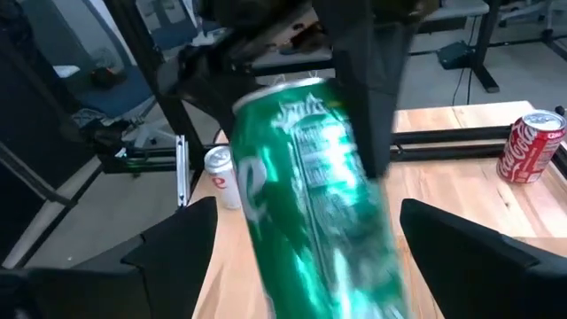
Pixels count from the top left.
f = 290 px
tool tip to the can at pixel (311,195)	0.2 inches.
